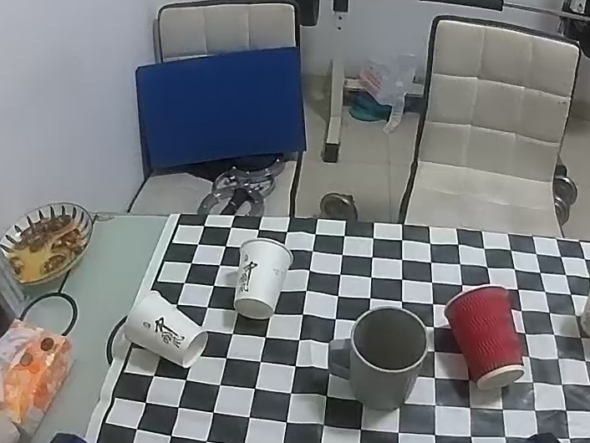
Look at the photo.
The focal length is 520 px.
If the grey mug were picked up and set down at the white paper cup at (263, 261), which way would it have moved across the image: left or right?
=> left
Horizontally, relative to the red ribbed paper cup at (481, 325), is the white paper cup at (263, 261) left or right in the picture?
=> left
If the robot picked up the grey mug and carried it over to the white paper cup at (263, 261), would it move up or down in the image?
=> up
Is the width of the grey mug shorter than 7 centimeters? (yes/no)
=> no
